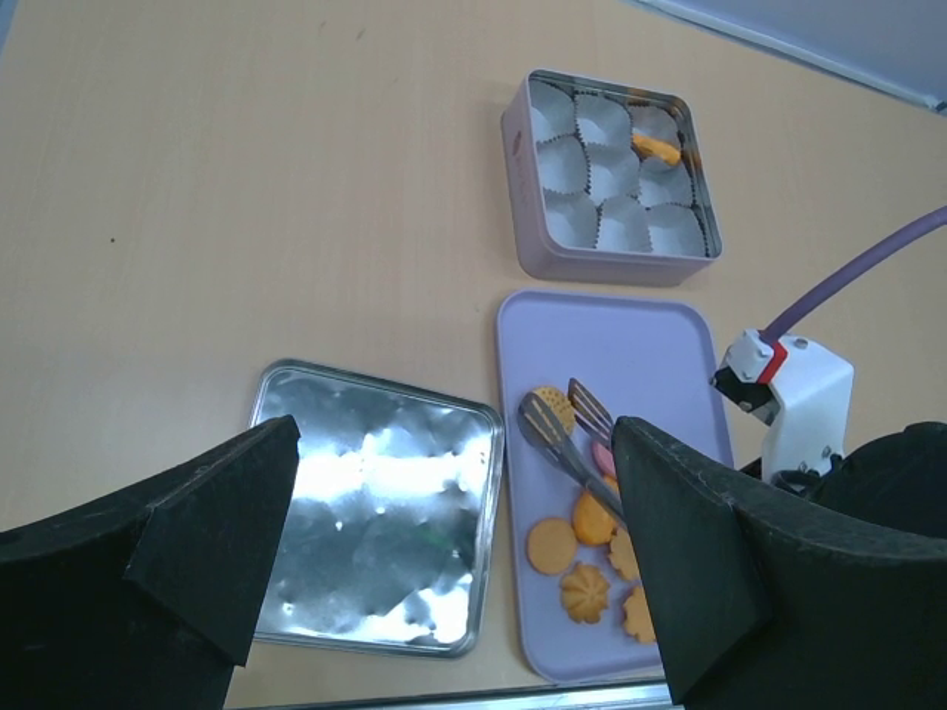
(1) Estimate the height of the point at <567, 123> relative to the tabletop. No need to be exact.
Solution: It's 4 centimeters up.
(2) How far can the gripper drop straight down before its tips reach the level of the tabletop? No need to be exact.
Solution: The drop is 28 centimeters.
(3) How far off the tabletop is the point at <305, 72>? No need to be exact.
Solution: It's 0 centimeters up.
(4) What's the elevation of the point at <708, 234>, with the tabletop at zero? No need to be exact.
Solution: It's 5 centimeters up.
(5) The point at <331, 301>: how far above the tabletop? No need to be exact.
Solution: It's 0 centimeters up.
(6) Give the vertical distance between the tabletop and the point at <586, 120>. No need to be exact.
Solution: Its height is 4 centimeters.
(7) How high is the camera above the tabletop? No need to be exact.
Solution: The camera is at 42 centimeters.
